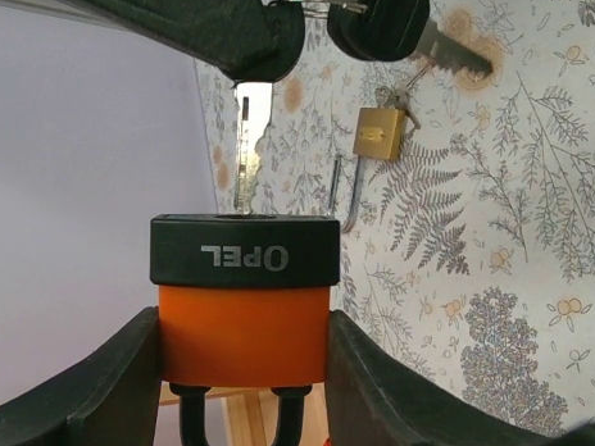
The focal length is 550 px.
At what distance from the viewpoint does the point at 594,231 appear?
0.366 meters

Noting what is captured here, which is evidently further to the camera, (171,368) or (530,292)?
(530,292)

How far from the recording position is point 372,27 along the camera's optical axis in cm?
13.6

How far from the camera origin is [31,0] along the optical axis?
0.815 m

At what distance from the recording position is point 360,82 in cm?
56.4

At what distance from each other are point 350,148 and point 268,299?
1.505ft

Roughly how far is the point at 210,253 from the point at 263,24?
5.1cm

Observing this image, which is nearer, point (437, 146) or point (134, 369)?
point (134, 369)

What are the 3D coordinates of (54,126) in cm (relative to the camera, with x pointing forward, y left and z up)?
(77.2, 35.0, 13.9)

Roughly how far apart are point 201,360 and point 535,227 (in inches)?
13.11

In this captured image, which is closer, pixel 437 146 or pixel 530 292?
pixel 530 292

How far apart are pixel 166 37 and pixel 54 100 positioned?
0.757 metres

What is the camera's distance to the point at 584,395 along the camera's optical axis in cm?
36.4

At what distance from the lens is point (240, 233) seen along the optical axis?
0.125 m

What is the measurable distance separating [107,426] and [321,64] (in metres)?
0.580

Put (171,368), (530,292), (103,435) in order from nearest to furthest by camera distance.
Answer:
(103,435), (171,368), (530,292)

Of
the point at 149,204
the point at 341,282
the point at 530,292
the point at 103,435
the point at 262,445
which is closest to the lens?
the point at 103,435

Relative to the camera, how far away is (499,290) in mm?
420

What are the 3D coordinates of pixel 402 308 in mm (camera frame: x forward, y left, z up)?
(502, -93, -77)

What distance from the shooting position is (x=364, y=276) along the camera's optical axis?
546 millimetres

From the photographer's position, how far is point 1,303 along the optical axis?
643 mm

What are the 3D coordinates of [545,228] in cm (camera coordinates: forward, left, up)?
(39.4, -17.0, -0.4)

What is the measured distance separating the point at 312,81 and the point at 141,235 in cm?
33.1
